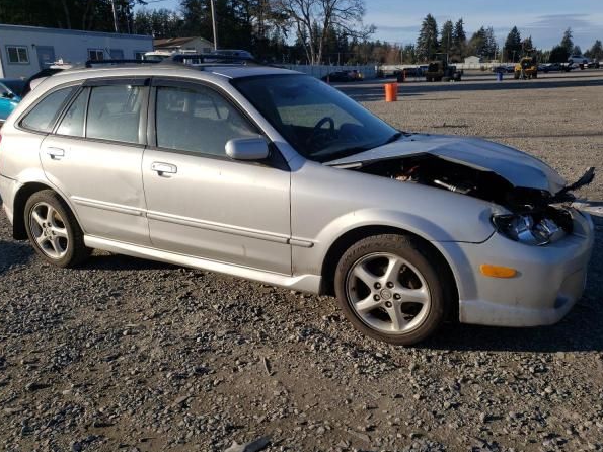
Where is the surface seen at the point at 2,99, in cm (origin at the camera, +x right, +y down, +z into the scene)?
(-847, -357, 1556)

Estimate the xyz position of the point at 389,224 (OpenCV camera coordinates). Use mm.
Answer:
(532, -9, 3324)

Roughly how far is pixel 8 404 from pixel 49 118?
2.73 meters

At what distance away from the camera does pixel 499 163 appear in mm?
3868

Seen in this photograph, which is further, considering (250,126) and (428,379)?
(250,126)

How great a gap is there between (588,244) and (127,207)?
329cm

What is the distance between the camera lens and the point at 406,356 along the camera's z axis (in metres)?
3.40

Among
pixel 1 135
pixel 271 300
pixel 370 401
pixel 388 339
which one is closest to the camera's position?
pixel 370 401

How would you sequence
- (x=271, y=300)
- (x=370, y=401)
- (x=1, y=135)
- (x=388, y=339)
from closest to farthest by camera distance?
(x=370, y=401), (x=388, y=339), (x=271, y=300), (x=1, y=135)

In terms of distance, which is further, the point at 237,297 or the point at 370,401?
the point at 237,297

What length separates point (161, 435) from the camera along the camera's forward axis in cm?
270

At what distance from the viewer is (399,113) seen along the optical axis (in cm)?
1951

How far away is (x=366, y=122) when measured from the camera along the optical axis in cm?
460

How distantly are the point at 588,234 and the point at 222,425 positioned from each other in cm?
254

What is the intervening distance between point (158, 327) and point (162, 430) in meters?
1.17

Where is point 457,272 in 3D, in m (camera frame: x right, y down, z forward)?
(0.91, 0.27, 3.22)

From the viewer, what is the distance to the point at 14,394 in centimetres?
305

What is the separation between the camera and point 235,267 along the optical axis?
158 inches

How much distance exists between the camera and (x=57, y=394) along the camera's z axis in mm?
3045

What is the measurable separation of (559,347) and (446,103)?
21550mm

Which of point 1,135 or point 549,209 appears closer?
point 549,209

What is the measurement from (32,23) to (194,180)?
5892cm

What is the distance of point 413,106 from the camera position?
22.3m
